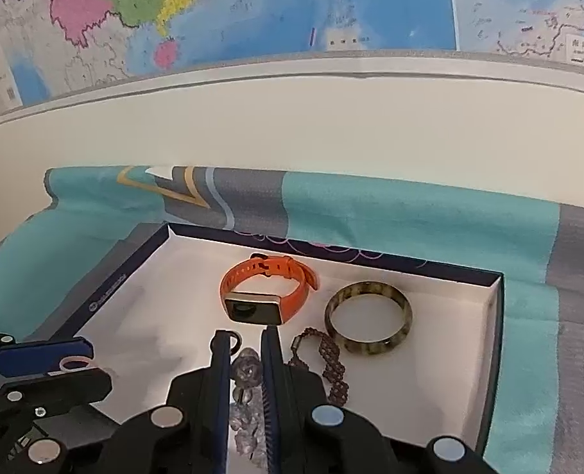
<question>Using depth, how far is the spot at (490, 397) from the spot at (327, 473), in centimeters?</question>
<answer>A straight line from the spot at (490, 397) to the spot at (327, 473) would be 16.0 cm long.</answer>
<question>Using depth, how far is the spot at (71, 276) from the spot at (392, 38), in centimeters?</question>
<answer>A straight line from the spot at (71, 276) to the spot at (392, 38) would be 38.6 cm long.</answer>
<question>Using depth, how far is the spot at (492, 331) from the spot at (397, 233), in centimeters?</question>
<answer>A straight line from the spot at (492, 331) to the spot at (397, 233) would be 13.4 cm long.</answer>
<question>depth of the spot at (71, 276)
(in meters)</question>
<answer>In this image, the depth of the spot at (71, 276) is roughly 0.374 m.</answer>
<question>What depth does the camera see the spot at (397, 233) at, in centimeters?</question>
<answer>From the lens, the spot at (397, 233) is about 34.2 cm away.</answer>
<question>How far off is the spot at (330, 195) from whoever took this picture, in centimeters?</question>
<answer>The spot at (330, 195) is at a depth of 35.7 cm.</answer>
